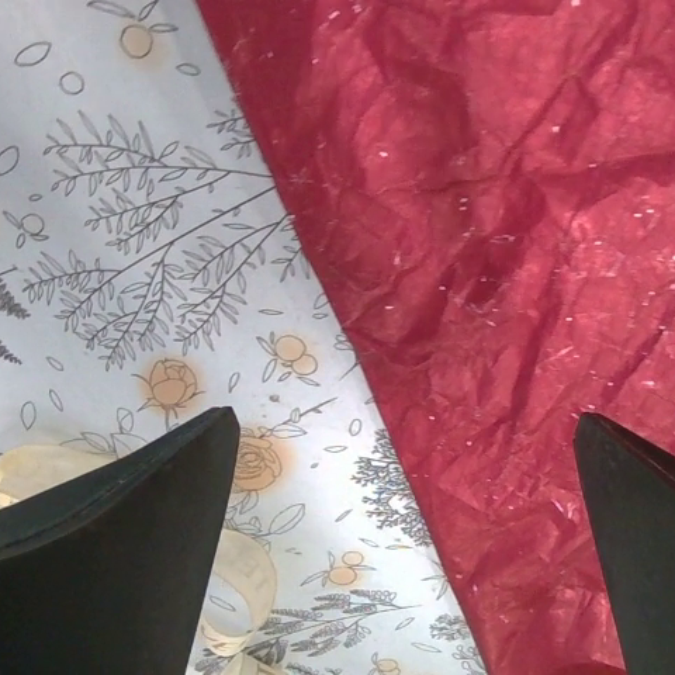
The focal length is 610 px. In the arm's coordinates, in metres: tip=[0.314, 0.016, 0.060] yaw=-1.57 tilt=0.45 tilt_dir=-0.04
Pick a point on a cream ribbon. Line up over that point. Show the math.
Cream ribbon: pixel (31, 467)
Going straight down, the gripper lands at: (408, 344)
Error right in the image: about -0.131 m
Error up in the image: about -0.046 m
Image right, in the arm's axes = (cos(yaw), sin(yaw)) = (cos(-1.57), sin(-1.57)) = (0.001, -1.000)
Image up, in the arm's axes = (-sin(yaw), cos(yaw)) = (1.000, 0.001)
Move = error right * image right + error up * image up = -0.131 * (0.001, -1.000) + (-0.046) * (1.000, 0.001) = (-0.046, 0.131) m
Target = tip + move = (0.314, 0.016) + (-0.046, 0.131) = (0.268, 0.147) m
Distance to move = sqrt((-0.046)^2 + 0.131^2) = 0.139 m
Lined up already (within 0.02 m)? 0.139 >= 0.02, so no
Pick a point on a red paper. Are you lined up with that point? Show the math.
Red paper: pixel (648, 204)
Going straight down, the gripper lands at: (408, 344)
Error right in the image: about 0.070 m
Error up in the image: about 0.043 m
Image right, in the arm's axes = (cos(yaw), sin(yaw)) = (cos(-1.57), sin(-1.57)) = (0.001, -1.000)
Image up, in the arm's axes = (-sin(yaw), cos(yaw)) = (1.000, 0.001)
Move = error right * image right + error up * image up = 0.070 * (0.001, -1.000) + 0.043 * (1.000, 0.001) = (0.043, -0.070) m
Target = tip + move = (0.314, 0.016) + (0.043, -0.070) = (0.357, -0.054) m
Distance to move = sqrt(0.043^2 + (-0.070)^2) = 0.082 m
Lined up (within 0.02 m)? 0.082 >= 0.02, so no
